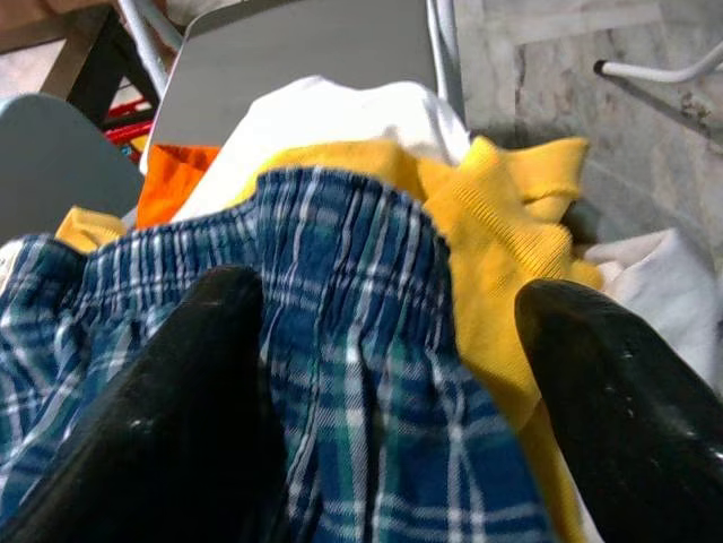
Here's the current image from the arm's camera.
(1) Estimate the distance from the camera to the point at (48,146). [cm]
Solution: 31.1
(2) Depth reading at the point at (414,444) (cm)?
Solution: 7.8
(3) In this image, is the point at (353,68) over 110cm away from the camera? Write 1 for yes and 0 for no.
Solution: 0
